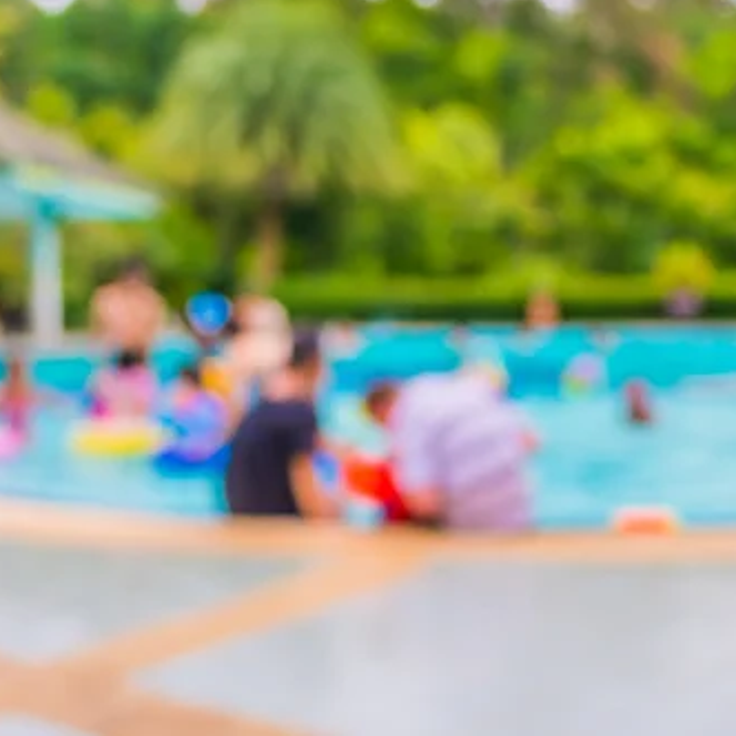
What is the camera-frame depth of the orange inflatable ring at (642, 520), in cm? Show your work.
Opposite edges: (612, 521), (678, 521)
Physical size across the view: about 27.1 cm
Size in pixels = 678 - 612 = 66 px
Focal length: about 1380 px
Depth = focal length * physical size / size in pixels = 1380 * 27.1 / 66 = 566.6 cm
